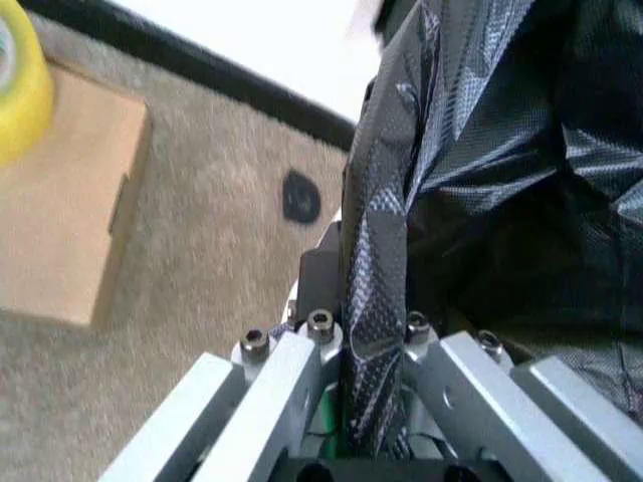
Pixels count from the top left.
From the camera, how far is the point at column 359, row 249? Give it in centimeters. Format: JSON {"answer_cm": 9.2}
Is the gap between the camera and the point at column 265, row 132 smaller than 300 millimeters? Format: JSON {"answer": false}
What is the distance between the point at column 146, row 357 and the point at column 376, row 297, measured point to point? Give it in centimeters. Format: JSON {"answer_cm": 34.2}
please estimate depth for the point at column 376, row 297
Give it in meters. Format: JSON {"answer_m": 0.089}
